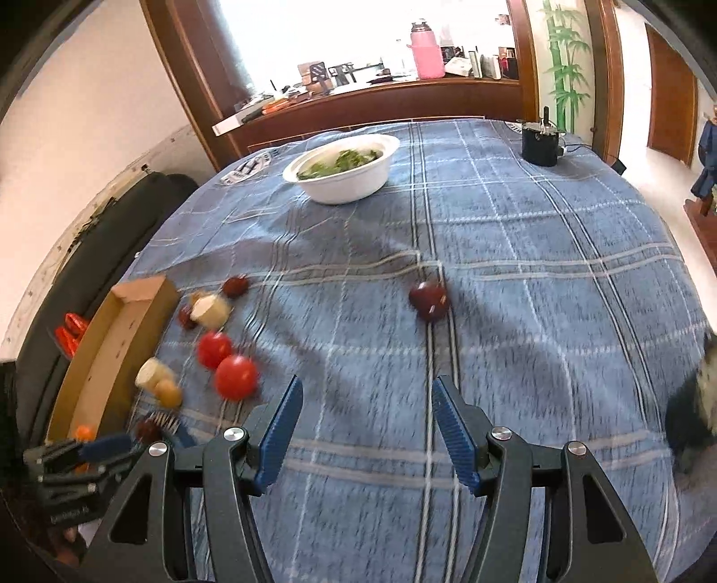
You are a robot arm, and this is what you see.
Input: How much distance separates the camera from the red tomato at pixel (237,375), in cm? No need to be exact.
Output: Approx. 18 centimeters
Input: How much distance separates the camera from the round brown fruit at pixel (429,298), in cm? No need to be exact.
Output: Approx. 18 centimeters
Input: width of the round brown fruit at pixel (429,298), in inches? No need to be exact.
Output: Approx. 1 inch
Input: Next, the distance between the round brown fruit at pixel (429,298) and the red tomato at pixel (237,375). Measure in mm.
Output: Approx. 143 millimeters
